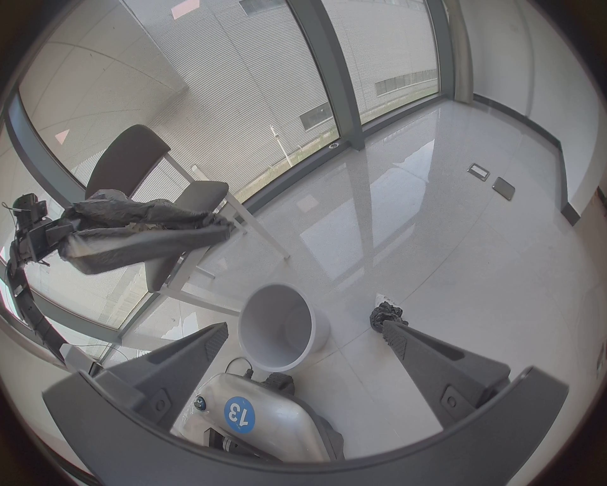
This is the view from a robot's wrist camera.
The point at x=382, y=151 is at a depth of 892 mm.
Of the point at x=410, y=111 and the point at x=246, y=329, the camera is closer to the point at x=246, y=329.
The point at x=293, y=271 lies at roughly 716 mm from the camera.
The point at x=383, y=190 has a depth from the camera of 748 mm.
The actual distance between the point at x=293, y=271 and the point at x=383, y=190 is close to 588 mm.
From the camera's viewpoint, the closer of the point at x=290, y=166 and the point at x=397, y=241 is the point at x=397, y=241.
